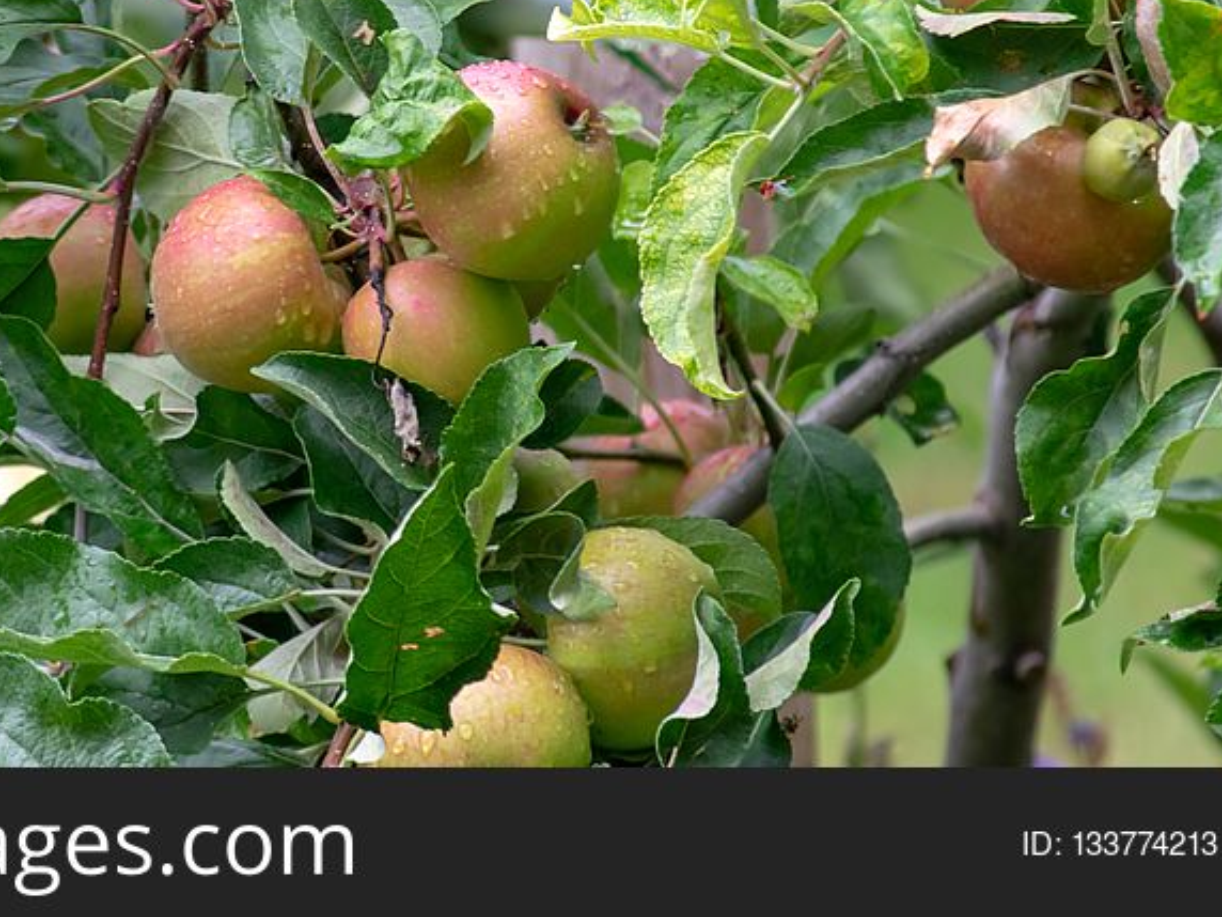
Measured end to end, the cluster of apples at (312, 302) is approximately 187 mm.
The vector from the cluster of apples at (312, 302) to the ripe apple at (520, 178) has a length of 83 mm.
The breadth of the ripe apple at (520, 178) is about 67 mm.
The ripe apple at (520, 178) has a depth from the camera of 1035 mm.
